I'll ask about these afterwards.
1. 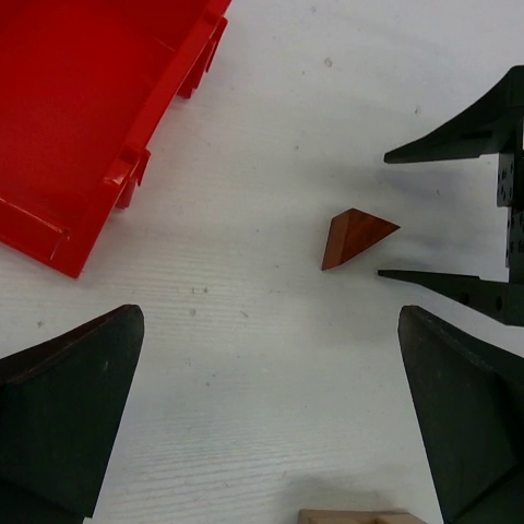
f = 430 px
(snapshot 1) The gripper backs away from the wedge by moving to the left.
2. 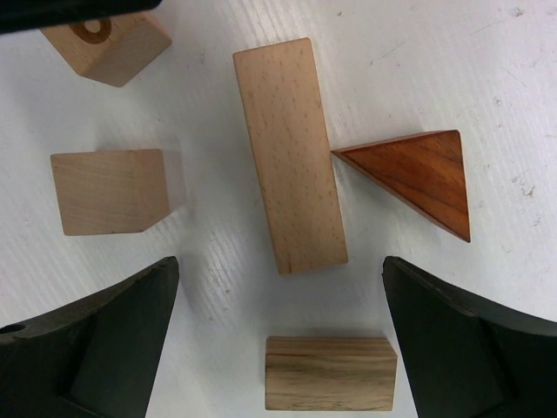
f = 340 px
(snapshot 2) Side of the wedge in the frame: right.
